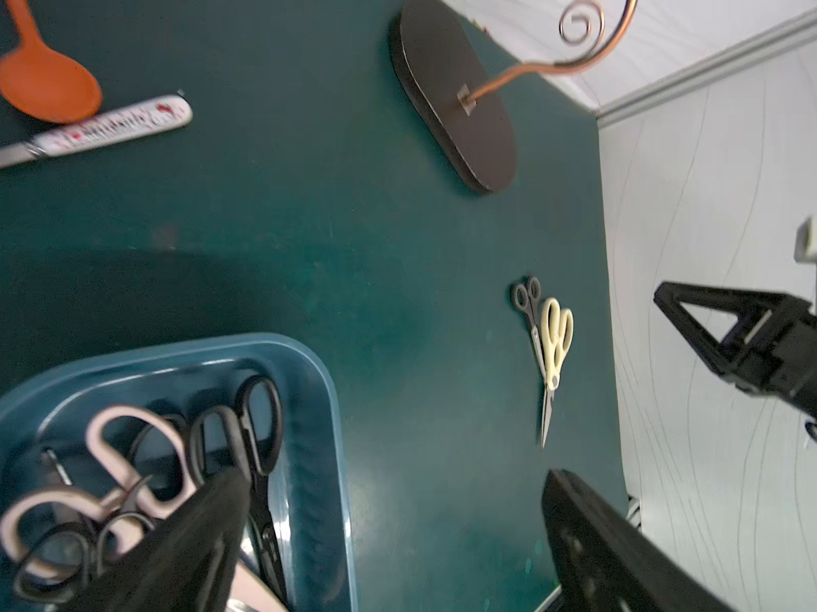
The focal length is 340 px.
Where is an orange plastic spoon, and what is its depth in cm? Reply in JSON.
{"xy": [42, 81], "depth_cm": 18.3}
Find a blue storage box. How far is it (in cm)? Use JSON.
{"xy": [185, 377], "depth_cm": 21.9}
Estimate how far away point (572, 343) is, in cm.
54.8
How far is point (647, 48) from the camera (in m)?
0.532
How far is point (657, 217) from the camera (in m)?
0.615
